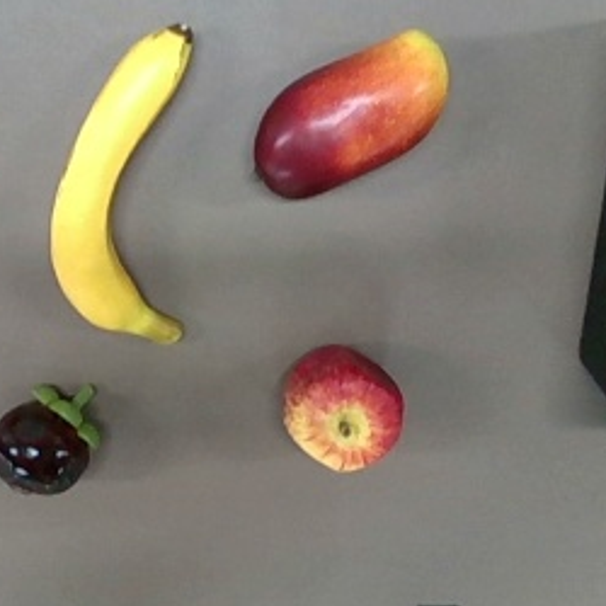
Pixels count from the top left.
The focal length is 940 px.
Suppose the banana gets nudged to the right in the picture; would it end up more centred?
yes
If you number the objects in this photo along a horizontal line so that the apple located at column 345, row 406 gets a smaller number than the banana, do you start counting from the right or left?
right
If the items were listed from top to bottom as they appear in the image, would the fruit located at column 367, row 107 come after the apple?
no
